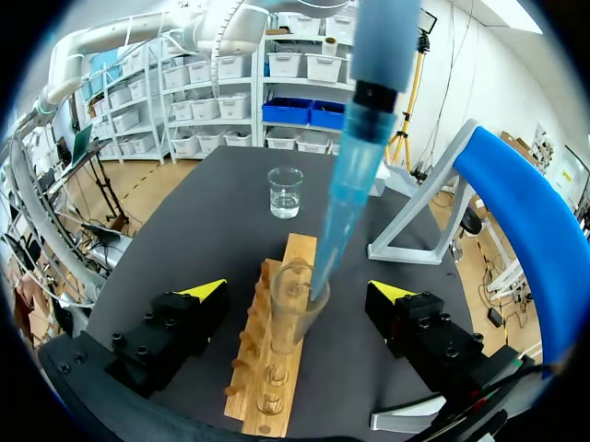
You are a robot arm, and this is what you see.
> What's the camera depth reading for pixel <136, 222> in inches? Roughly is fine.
52 inches
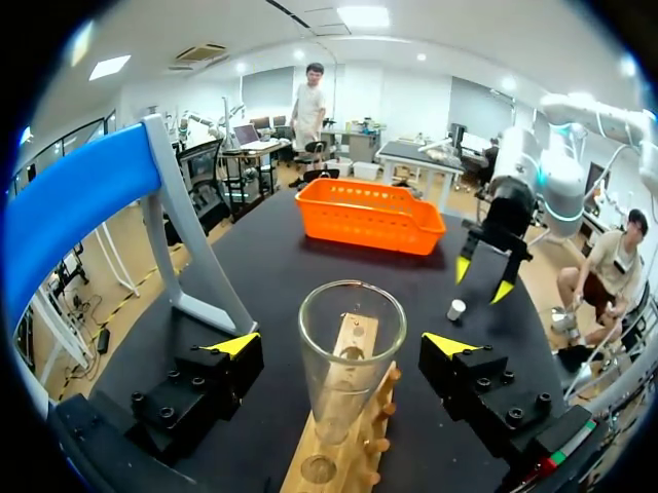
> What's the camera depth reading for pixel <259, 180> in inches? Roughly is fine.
94 inches
